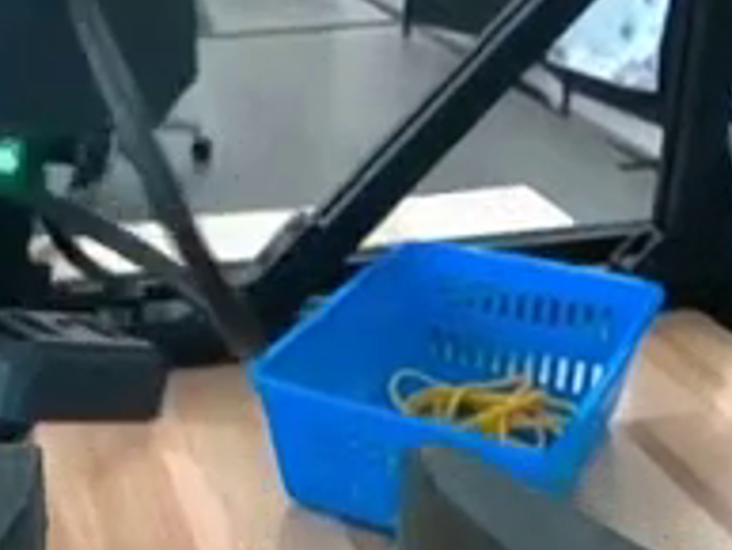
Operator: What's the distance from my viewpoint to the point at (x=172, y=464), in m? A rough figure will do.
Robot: Depth: 0.49 meters.
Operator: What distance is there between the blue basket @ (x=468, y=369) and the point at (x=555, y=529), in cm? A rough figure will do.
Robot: 47 centimeters or so.
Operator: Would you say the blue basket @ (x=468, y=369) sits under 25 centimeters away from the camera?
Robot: no
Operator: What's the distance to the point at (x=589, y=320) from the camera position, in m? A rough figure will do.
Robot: It's about 0.54 meters away.
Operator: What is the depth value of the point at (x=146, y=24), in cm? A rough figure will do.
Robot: Estimated at 29 centimeters.
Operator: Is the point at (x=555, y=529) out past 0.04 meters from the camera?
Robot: yes
